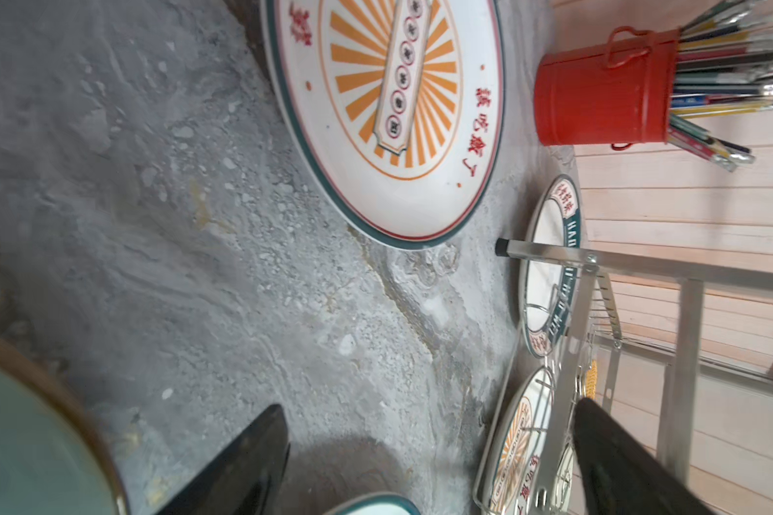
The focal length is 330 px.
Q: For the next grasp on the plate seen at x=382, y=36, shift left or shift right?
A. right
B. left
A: B
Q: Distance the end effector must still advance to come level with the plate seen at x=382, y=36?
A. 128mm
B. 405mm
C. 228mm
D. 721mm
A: A
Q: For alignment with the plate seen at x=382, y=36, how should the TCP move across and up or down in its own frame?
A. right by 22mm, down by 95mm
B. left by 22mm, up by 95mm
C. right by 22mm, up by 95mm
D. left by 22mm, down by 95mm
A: B
